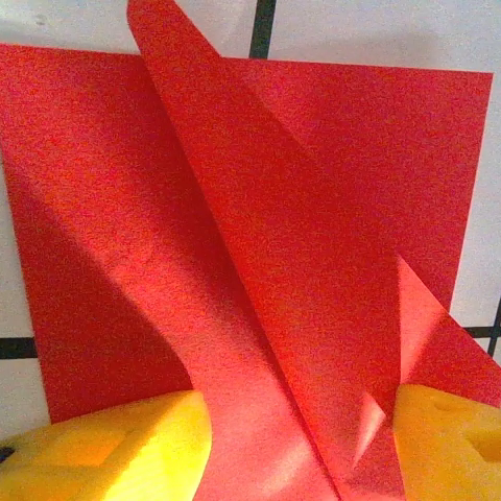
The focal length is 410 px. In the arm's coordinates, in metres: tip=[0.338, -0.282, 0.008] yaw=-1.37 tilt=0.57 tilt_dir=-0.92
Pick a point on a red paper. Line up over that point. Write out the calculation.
Red paper: at (335, 169)
Going straight down, the gripper lands at: (292, 403)
Offset right in the image ≈ 0.014 m
Offset up in the image ≈ 0.051 m
Image right, in the arm's axes = (cos(yaw), sin(yaw)) = (cos(-1.37), sin(-1.37)) = (0.199, -0.980)
Image up, in the arm's axes = (-sin(yaw), cos(yaw)) = (0.980, 0.199)
Move = offset right · image right + offset up · image up = 0.014 · (0.199, -0.980) + 0.051 · (0.980, 0.199) = (0.053, -0.004) m
Target = tip + move = (0.338, -0.282) + (0.053, -0.004) = (0.391, -0.286) m
Distance to move = √(0.053² + (-0.004)²) = 0.053 m
Already lined up (within 0.02 m)? 0.053 ≥ 0.02, so no
